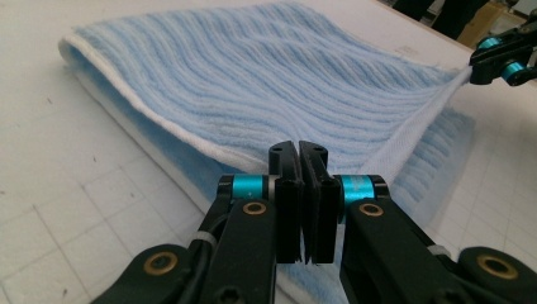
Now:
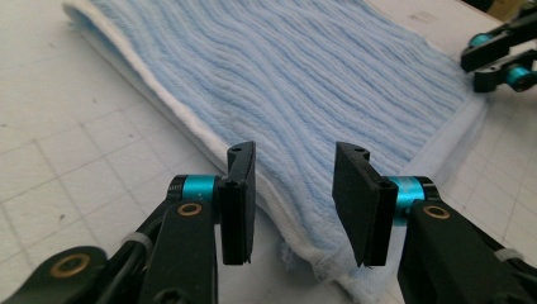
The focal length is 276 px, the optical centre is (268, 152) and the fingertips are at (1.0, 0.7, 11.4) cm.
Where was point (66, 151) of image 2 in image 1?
[67, 217]
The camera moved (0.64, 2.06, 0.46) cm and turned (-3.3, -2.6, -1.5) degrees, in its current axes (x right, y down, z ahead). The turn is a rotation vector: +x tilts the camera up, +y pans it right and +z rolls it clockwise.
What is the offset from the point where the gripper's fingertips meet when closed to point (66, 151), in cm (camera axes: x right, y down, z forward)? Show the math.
Match in image 1: (67, 217)
Lens distortion: small
Corrected for the turn = (67, 217) rotated by (3.3, 2.6, 1.5) degrees = (86, 194)
Shift in y = 194 − 151 = 43 px
Pixels from centre = 194 − 152 = 42 px
Depth = (focal length × move down − pixels from centre × move ahead) ÷ shift = (276 × 2.06 − 42 × 0.46) ÷ 43 = (568.56 − 19.32) ÷ 43 = 549.24 ÷ 43 = 12.8 cm
Right of the camera = (x − centre x) × depth ÷ focal length = (66 − 268) × 12.8 ÷ 276 = -9.4 cm
Down from the camera = (y − centre y) × depth ÷ focal length = (151 − 152) × 12.8 ÷ 276 = 0.0 cm
From the fingertips = (right, down, depth) − fingertips = (-9.4, 0.0, 12.8) − (1.0, 0.7, 11.4) = (-10.4, -0.7, 1.4) cm
Between the fingers? no
